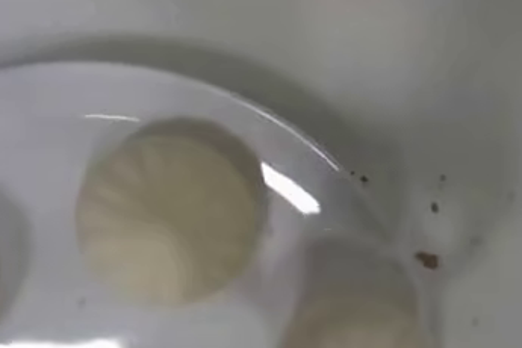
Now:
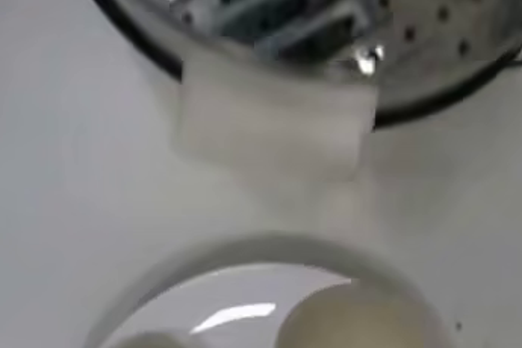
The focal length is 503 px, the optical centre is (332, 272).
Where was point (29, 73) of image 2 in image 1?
out of view
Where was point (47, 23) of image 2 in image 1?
out of view
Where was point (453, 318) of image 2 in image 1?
[426, 196]
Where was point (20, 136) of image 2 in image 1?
out of view
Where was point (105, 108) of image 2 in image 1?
out of view
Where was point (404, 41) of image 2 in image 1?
out of view
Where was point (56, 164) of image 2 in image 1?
out of view
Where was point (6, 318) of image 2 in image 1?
out of view
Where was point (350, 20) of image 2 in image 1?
out of view
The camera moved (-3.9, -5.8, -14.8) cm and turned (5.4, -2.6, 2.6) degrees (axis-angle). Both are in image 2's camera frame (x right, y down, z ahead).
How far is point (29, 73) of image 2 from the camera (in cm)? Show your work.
Same point in image 1: out of view, so can't triangulate
Depth ≈ 38.8 cm
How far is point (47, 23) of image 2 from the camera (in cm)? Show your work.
Same point in image 1: out of view, so can't triangulate
Depth ≈ 39.3 cm
